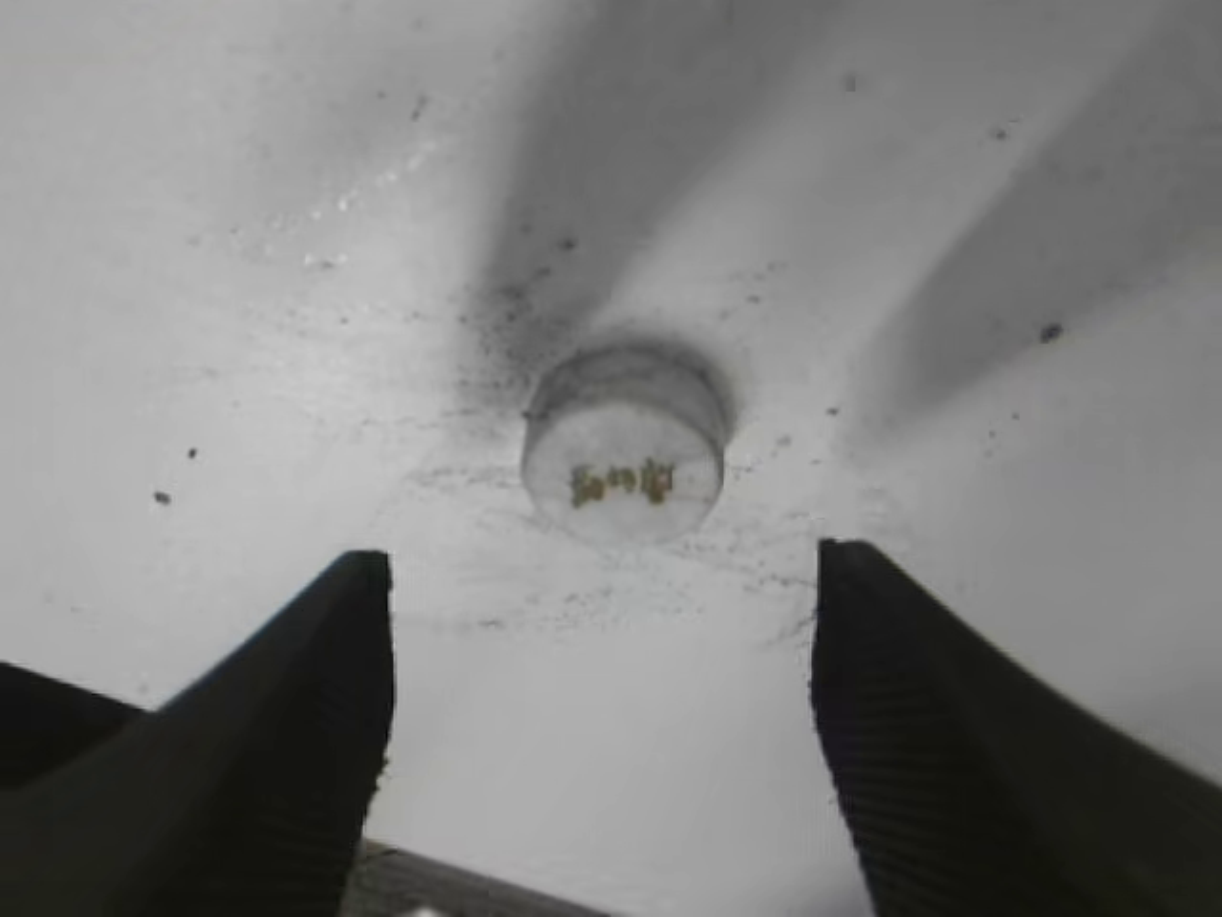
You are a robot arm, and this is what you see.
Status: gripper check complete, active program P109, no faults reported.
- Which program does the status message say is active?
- The active program is P109.
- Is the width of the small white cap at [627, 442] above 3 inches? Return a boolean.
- false
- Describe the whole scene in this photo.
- A small, pale round object with brownish-orange marks on top sits on a white surface scattered with dark specks and smudges. Two dark gripper fingers reach in from the bottom corners, one on each side. Soft grey shadows stretch across the upper part of the surface.
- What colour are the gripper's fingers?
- The gripper's fingers are black.
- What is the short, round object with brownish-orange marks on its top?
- A small cap or lid
